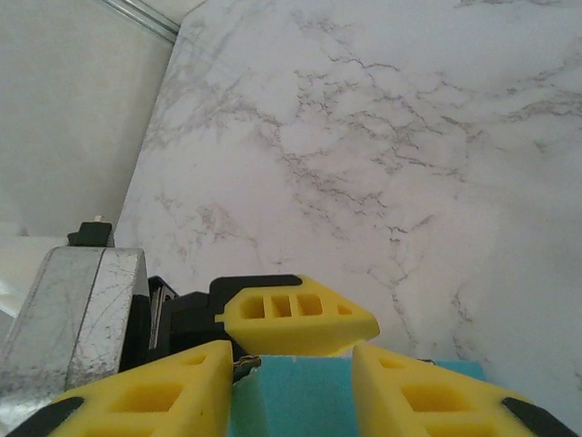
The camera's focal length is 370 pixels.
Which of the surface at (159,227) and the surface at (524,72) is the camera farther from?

surface at (159,227)

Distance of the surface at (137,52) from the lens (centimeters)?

68.2

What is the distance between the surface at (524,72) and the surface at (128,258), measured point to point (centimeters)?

20.5

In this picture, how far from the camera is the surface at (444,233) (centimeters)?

19.5

